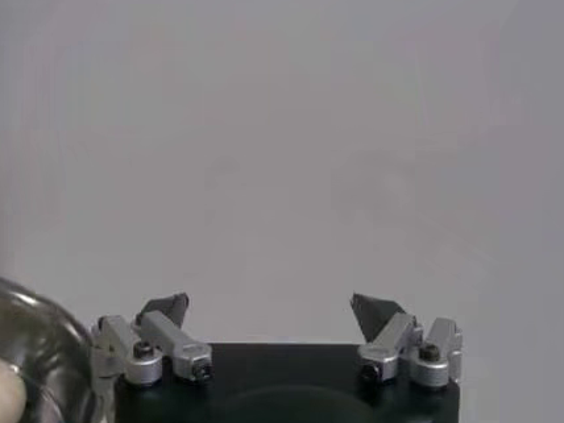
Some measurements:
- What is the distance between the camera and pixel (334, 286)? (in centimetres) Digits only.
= 46.2
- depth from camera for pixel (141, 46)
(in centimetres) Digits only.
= 68.9
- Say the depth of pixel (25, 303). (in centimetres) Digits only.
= 38.9
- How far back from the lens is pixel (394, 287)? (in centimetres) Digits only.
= 42.9
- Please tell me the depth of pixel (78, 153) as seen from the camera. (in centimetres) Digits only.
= 74.6
